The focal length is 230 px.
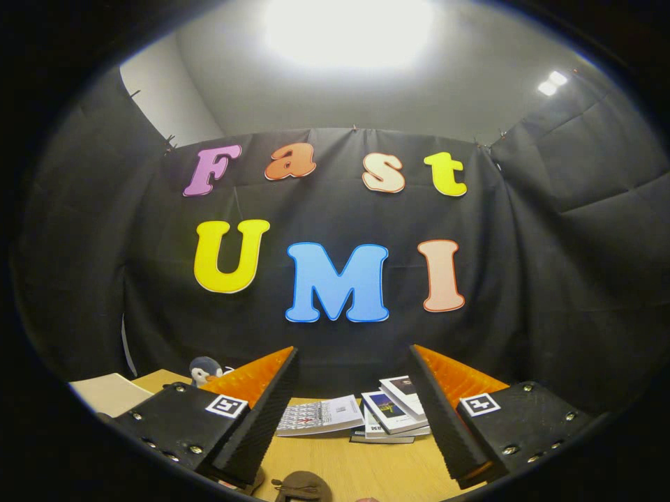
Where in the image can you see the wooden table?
(356, 467)

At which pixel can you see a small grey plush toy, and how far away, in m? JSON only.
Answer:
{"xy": [204, 369], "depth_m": 0.480}

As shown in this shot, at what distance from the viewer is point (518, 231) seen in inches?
26.71

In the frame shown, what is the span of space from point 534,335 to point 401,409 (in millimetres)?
542

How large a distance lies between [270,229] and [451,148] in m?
0.942

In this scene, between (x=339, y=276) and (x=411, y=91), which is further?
(x=411, y=91)

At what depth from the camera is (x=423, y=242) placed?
796 millimetres

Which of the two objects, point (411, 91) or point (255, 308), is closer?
point (255, 308)

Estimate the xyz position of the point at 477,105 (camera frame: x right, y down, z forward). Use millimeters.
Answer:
(1311, -1647, 1429)

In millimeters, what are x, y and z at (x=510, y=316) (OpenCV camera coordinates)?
(634, 269, 622)

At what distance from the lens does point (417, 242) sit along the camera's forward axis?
0.803 meters

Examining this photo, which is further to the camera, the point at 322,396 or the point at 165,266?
the point at 165,266

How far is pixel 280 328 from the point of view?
742mm

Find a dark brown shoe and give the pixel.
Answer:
(300, 484)

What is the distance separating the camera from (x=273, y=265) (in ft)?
2.622

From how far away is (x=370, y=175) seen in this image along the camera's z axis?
35.13 inches

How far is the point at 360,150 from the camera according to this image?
3.092ft

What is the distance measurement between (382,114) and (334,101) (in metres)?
0.489

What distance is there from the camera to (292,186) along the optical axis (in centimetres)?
89.4

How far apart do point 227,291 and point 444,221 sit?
881mm
